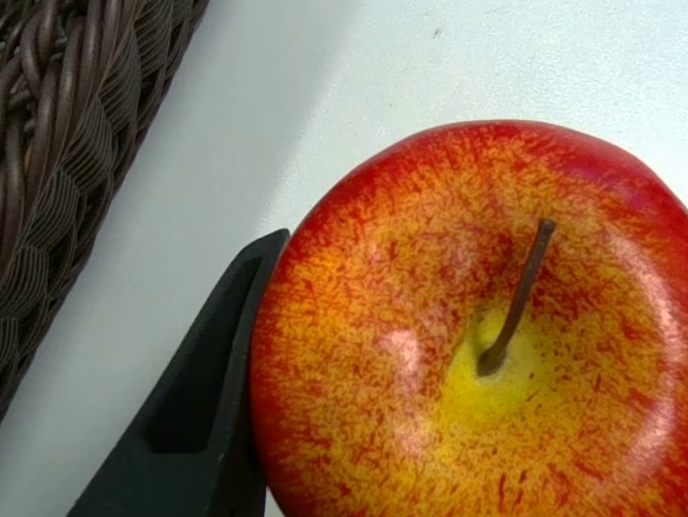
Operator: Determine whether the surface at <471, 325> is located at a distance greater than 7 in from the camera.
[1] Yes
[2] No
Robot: 2
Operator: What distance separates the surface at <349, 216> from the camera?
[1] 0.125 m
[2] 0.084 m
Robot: 2
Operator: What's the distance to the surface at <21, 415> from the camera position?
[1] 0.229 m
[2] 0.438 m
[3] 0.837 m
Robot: 1
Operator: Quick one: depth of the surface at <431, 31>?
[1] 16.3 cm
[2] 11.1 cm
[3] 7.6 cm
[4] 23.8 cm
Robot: 4
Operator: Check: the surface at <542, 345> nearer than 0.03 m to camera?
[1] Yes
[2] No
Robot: 2
